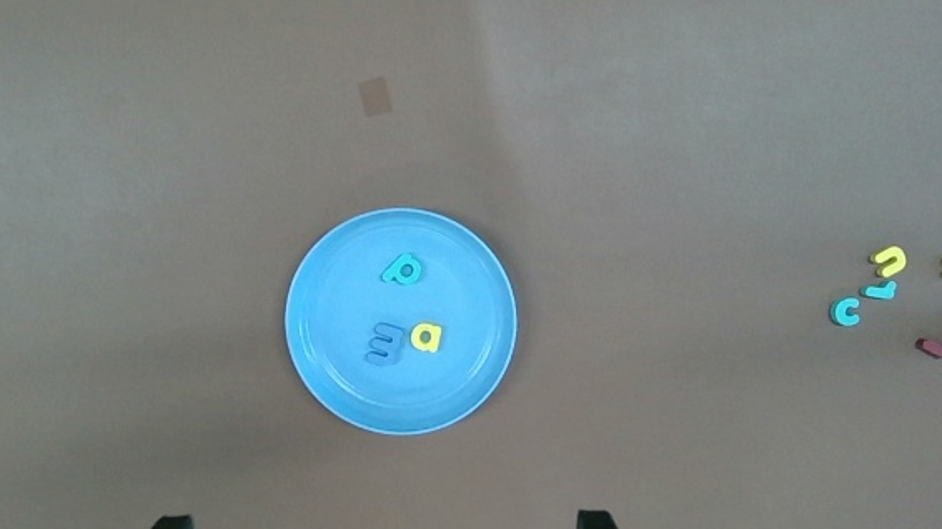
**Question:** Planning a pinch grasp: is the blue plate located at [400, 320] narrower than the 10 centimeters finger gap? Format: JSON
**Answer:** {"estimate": false}

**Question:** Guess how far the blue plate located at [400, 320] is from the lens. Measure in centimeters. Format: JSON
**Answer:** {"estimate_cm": 56.9}

